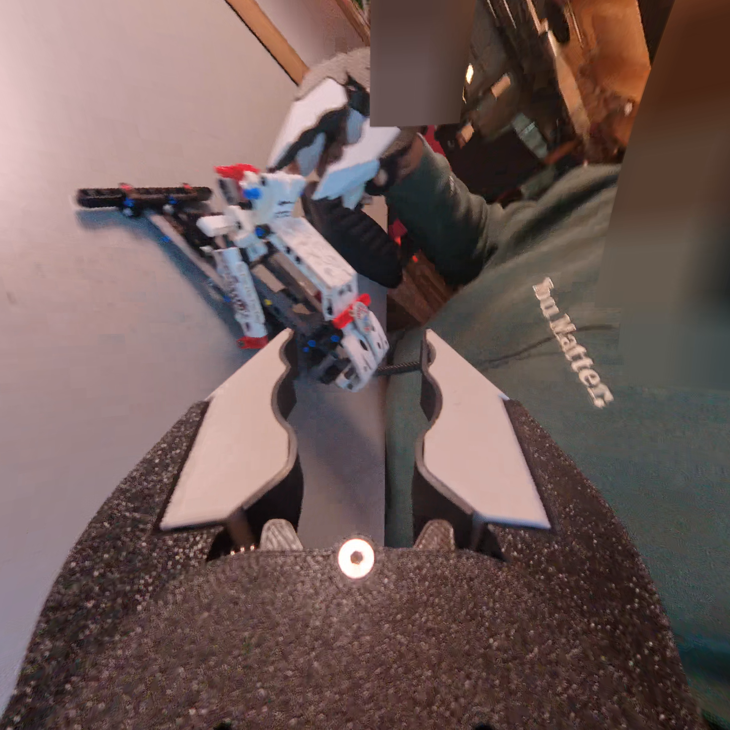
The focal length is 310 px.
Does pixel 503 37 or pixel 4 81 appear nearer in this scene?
pixel 4 81

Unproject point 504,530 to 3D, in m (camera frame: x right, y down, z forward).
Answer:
(0.028, 0.033, 0.061)

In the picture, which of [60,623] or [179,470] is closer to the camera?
[60,623]

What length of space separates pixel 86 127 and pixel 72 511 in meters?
0.25

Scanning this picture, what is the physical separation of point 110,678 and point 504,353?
11.56 inches

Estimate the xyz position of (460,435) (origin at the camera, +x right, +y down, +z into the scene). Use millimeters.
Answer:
(25, 19, 81)

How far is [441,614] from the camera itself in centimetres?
4.6

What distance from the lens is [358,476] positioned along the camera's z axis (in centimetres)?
25.5

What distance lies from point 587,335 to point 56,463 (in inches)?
13.25

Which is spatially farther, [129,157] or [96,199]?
[129,157]

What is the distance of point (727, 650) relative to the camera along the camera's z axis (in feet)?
0.54

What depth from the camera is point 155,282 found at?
0.20 metres

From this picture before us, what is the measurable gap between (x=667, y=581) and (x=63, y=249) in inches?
15.25

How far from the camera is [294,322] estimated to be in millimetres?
199

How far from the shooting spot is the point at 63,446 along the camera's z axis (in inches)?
5.31

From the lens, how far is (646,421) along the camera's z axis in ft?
0.66

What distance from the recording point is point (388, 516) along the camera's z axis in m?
0.28
